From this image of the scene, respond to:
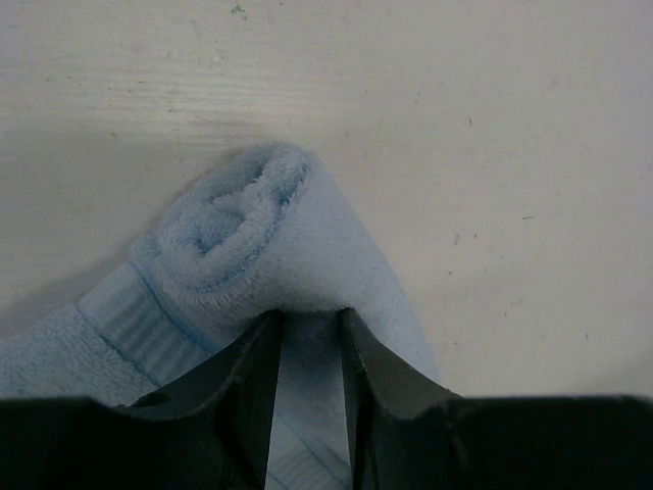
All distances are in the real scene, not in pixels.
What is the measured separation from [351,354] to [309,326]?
0.04 m

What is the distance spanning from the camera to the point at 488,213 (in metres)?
0.24

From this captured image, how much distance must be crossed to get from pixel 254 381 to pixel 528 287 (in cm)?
23.6

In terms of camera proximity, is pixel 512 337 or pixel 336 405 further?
pixel 512 337

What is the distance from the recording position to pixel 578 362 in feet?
1.08

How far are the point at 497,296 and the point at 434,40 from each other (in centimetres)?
15.9

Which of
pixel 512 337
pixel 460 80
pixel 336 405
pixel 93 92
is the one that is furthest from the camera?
pixel 512 337

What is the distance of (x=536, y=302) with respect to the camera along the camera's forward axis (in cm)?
28.1

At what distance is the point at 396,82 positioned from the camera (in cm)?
18.9

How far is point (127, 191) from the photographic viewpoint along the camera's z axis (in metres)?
0.14

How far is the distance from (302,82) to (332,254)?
0.255ft

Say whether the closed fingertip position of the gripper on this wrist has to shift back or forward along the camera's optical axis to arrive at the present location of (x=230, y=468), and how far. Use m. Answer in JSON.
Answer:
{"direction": "back", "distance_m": 0.078}

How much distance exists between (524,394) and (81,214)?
1.014 ft

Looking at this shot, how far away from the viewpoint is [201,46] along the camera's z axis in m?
0.15

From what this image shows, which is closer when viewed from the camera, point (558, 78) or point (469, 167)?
point (469, 167)

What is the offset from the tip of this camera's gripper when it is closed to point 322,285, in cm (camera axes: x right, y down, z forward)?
(0.5, -1.1, -0.9)

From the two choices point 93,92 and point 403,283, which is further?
point 403,283

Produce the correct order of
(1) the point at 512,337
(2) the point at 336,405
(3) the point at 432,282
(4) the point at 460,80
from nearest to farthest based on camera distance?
(2) the point at 336,405, (4) the point at 460,80, (3) the point at 432,282, (1) the point at 512,337

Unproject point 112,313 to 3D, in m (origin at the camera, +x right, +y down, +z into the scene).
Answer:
(-0.075, 0.022, 0.134)

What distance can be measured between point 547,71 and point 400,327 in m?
0.19

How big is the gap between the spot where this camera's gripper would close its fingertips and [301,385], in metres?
0.03

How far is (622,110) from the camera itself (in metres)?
0.28

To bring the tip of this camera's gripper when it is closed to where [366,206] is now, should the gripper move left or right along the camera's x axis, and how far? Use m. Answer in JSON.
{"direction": "right", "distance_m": 0.025}

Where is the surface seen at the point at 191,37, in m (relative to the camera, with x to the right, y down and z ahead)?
(-0.052, -0.077, 0.144)

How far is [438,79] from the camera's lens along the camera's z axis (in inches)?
7.88

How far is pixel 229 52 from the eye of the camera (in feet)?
0.49

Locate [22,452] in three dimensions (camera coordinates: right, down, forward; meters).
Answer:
(-0.024, 0.016, 0.031)
